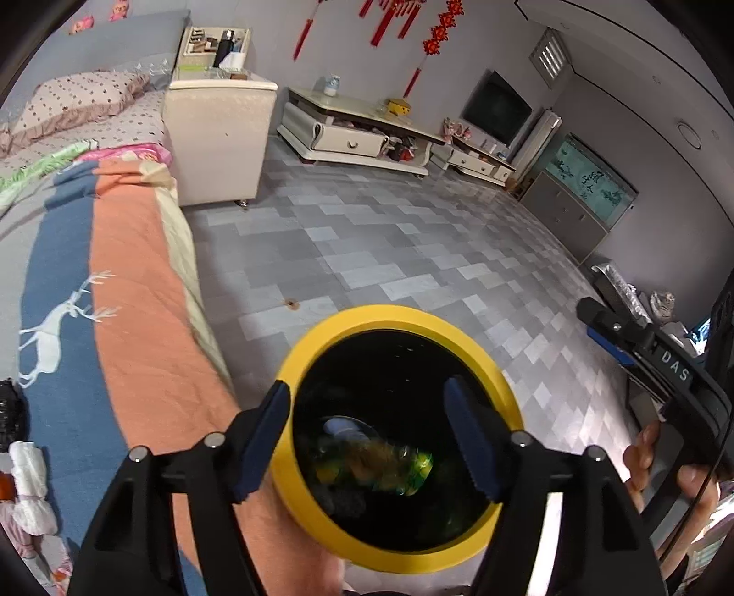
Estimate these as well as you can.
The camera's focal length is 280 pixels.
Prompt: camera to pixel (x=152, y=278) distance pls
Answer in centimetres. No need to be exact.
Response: approx. 25 cm

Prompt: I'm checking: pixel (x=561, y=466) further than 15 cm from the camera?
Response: no

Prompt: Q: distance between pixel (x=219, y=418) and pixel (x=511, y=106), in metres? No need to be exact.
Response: approx. 4.75 m

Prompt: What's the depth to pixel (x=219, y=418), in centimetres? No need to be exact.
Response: approx. 21 cm

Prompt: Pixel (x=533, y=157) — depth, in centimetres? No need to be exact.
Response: approx. 371 cm

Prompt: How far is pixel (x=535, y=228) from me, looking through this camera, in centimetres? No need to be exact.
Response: approx. 340 cm

